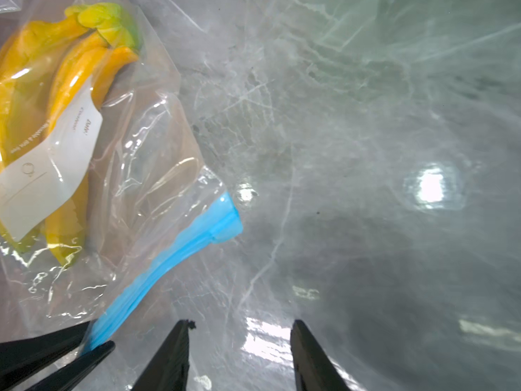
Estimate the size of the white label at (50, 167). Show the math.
Real size ~ 11.2 cm
Edge pixels: (1, 221), (100, 114)
Size in the image = sqrt((100 - 1)**2 + (221 - 114)**2) = 146 px
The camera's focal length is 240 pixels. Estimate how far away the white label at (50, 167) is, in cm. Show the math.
Distance = focal length * real size / size in the image = 240 * 11.2 / 146 = 18.4 cm
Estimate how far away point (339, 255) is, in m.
0.115
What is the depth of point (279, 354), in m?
0.127
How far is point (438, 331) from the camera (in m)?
0.094
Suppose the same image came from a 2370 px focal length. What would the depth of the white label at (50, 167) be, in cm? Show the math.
Distance = focal length * real size / size in the image = 2370 * 11.2 / 146 = 181.8 cm
